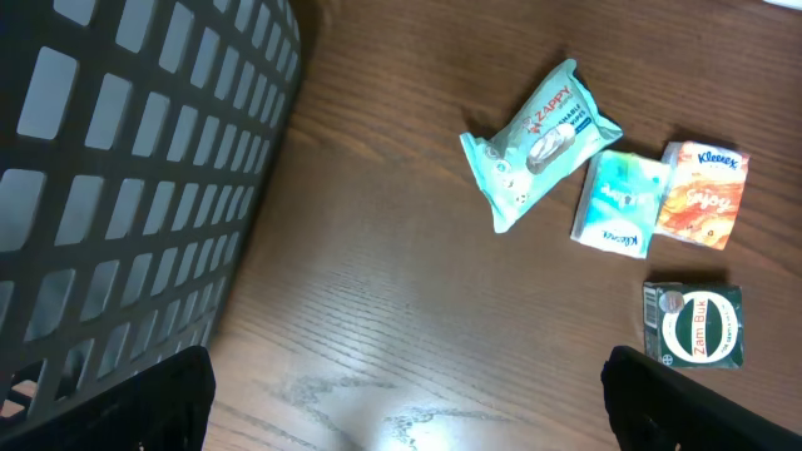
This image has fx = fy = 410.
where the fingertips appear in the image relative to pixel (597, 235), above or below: Below
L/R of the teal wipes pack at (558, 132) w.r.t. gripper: Right
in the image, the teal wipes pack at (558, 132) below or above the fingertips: Above
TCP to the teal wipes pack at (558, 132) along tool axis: 9in
